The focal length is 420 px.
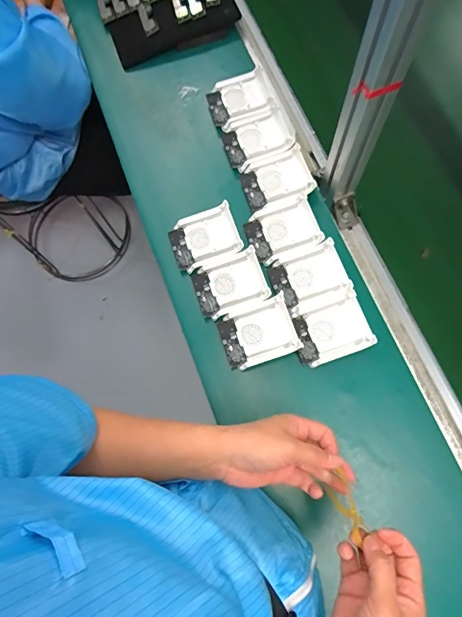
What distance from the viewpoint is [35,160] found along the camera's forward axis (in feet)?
3.135

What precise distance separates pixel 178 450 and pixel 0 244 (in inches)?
61.48

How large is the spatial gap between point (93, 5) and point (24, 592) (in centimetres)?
106.2

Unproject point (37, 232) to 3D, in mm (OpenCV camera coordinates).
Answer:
(-768, -302, 1681)

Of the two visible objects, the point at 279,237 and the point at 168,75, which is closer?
the point at 279,237

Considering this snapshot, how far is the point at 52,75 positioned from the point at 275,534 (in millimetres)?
861

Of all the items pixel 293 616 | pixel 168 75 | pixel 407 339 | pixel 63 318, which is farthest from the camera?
pixel 63 318

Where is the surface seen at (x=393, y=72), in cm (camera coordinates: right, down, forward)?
(17.7, -25.7, 46.1)

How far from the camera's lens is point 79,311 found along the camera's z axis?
5.176ft

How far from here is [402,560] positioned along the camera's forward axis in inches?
15.44

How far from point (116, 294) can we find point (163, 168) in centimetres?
85.3

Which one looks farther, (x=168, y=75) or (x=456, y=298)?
(x=168, y=75)

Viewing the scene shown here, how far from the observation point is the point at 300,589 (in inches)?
14.70

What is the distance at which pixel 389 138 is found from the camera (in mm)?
756

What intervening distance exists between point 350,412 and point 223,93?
1.983 ft

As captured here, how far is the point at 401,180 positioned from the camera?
0.739 meters

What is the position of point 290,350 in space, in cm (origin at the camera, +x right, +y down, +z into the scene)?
(9.0, 6.3, 64.2)

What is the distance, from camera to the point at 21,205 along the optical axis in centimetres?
112.3

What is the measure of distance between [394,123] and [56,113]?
672 mm

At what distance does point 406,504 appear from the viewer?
58.6 centimetres

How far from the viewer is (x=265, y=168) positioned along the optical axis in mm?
734

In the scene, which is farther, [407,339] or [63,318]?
[63,318]

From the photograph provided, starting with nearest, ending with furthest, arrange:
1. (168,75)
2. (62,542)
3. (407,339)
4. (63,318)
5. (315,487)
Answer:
(62,542) → (315,487) → (407,339) → (168,75) → (63,318)
